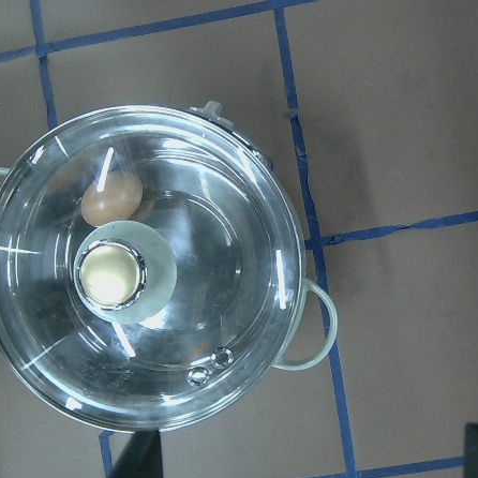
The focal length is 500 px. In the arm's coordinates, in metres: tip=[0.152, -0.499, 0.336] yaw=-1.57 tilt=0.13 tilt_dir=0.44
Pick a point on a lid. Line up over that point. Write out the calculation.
Lid: at (143, 240)
Going straight down, the gripper lands at: (305, 324)
Offset right in the image ~ -0.104 m
Offset up in the image ~ 0.075 m
Image right, in the arm's axes = (cos(yaw), sin(yaw)) = (cos(-1.57), sin(-1.57)) = (0.001, -1.000)
Image up, in the arm's axes = (-sin(yaw), cos(yaw)) = (1.000, 0.001)
Move = offset right * image right + offset up * image up = -0.104 * (0.001, -1.000) + 0.075 * (1.000, 0.001) = (0.075, 0.104) m
Target = tip + move = (0.152, -0.499) + (0.075, 0.104) = (0.227, -0.395) m
Distance to move = sqrt(0.075**2 + 0.104**2) = 0.128 m
Already lined up (within 0.02 m)? 0.128 >= 0.02, so no
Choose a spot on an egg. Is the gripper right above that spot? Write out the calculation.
Egg: at (111, 200)
Going straight down, the gripper lands at: (305, 324)
Offset right in the image ~ -0.162 m
Offset up in the image ~ 0.115 m
Image right, in the arm's axes = (cos(yaw), sin(yaw)) = (cos(-1.57), sin(-1.57)) = (0.001, -1.000)
Image up, in the arm's axes = (-sin(yaw), cos(yaw)) = (1.000, 0.001)
Move = offset right * image right + offset up * image up = -0.162 * (0.001, -1.000) + 0.115 * (1.000, 0.001) = (0.115, 0.162) m
Target = tip + move = (0.152, -0.499) + (0.115, 0.162) = (0.267, -0.337) m
Distance to move = sqrt(0.115**2 + 0.162**2) = 0.199 m
Lined up (within 0.02 m)? 0.199 >= 0.02, so no
